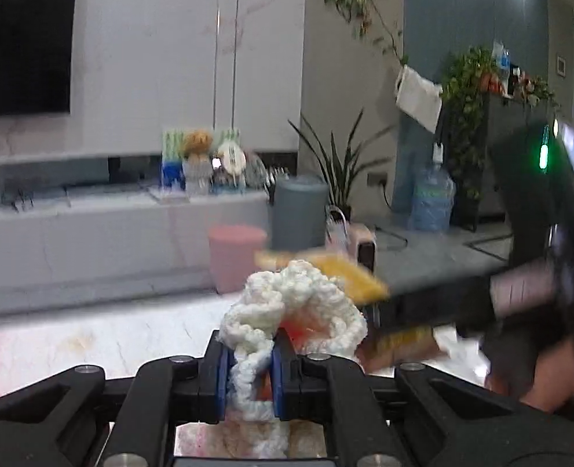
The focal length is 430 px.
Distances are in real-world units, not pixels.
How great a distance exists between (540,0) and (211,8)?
3.476 meters

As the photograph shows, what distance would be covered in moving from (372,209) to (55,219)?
1.902 metres

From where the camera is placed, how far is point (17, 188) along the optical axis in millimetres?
1650

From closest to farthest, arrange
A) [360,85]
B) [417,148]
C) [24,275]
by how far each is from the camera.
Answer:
1. [24,275]
2. [360,85]
3. [417,148]

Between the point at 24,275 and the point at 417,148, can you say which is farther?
the point at 417,148

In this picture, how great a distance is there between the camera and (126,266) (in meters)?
1.747

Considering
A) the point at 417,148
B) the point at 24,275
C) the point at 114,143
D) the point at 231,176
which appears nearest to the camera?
the point at 24,275

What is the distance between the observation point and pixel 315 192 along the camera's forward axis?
6.106 feet

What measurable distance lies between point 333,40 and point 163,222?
139.2 centimetres

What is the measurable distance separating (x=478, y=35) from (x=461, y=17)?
24.5 cm

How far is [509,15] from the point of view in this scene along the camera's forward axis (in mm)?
3078

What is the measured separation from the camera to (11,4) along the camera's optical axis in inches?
51.70

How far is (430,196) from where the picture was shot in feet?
8.836

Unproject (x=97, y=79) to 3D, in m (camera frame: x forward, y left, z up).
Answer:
(1.694, 0.825, 0.684)

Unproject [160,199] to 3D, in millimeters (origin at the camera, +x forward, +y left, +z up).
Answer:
(1829, 549, 147)

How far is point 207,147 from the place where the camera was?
1980mm

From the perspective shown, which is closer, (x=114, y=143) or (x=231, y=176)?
(x=114, y=143)

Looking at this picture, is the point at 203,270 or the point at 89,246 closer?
the point at 89,246

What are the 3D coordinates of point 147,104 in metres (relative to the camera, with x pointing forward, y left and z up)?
(1.854, 0.628, 0.592)

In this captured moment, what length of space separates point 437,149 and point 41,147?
231.3 centimetres

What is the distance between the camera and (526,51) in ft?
10.895

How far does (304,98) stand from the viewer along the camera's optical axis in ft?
7.446

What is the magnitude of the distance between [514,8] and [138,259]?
3656mm
